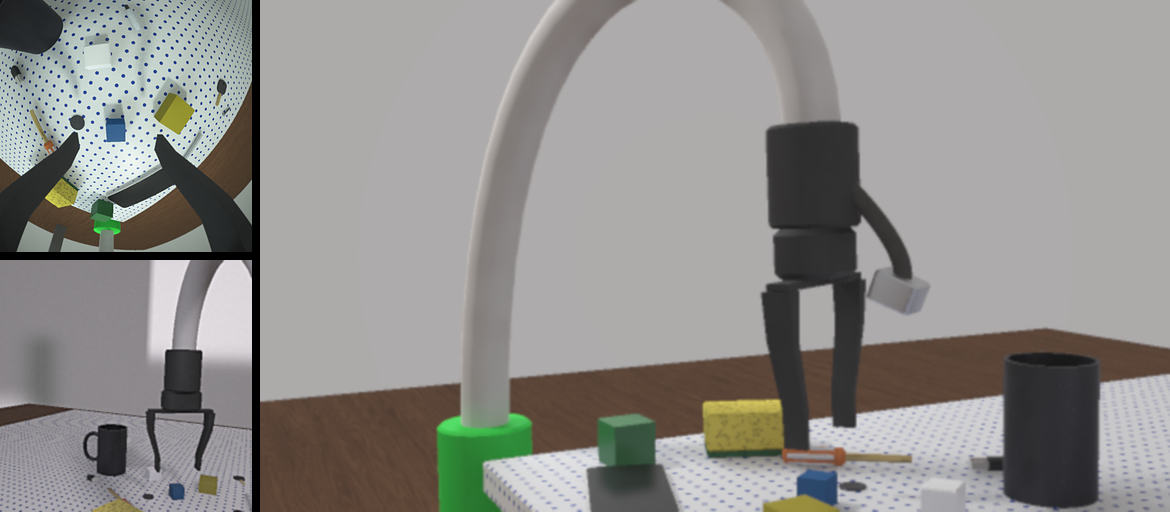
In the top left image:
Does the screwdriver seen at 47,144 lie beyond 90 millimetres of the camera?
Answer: yes
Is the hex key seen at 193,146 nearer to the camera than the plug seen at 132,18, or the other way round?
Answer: plug
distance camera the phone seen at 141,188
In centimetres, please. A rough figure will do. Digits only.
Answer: 21
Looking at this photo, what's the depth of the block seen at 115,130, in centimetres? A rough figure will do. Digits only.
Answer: 14
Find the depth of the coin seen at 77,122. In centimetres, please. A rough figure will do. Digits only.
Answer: 16
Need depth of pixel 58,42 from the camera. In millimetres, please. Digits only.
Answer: 116
